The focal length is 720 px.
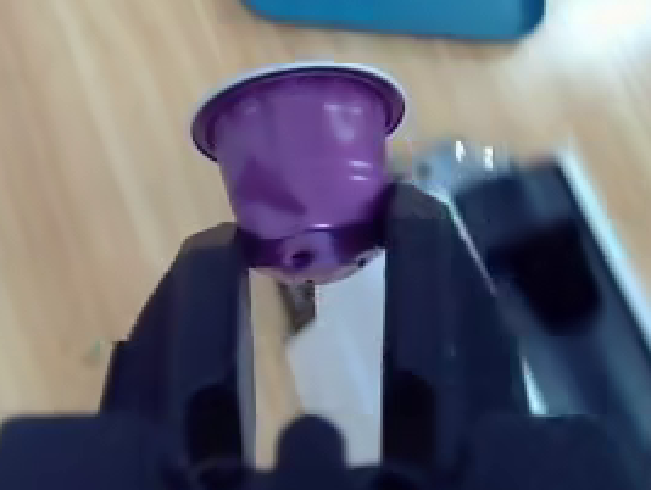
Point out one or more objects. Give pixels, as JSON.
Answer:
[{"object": "purple capsule", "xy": [296, 157]}]

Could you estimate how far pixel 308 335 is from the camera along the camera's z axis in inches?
14.61

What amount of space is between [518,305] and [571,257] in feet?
0.09

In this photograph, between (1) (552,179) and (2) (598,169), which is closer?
(1) (552,179)

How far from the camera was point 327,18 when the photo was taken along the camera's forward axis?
51.1 centimetres

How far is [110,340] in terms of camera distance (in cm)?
41.9

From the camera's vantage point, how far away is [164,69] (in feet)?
1.55

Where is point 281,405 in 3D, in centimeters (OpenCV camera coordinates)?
(-2.6, 9.6, 43.0)

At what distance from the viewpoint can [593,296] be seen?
25.0cm

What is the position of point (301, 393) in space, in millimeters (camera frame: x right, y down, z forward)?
(-14, 87, 420)

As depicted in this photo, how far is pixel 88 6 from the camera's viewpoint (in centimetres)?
47.3

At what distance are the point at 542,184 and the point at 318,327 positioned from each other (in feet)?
0.46

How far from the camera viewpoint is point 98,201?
1.441 feet

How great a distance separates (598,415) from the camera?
0.781 feet

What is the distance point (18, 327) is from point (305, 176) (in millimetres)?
347

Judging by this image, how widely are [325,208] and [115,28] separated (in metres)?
0.41
